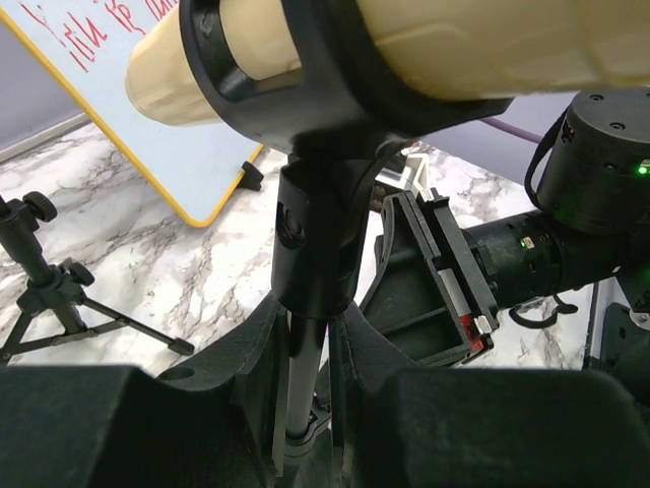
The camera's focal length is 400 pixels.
farther from lens, pixel <360, 203> or pixel <250, 237>: pixel <250, 237>
distance from camera to pixel <98, 135>: 557 mm
camera-to-pixel <399, 171> distance: 276 mm
pixel <200, 381> depth estimate: 66 mm
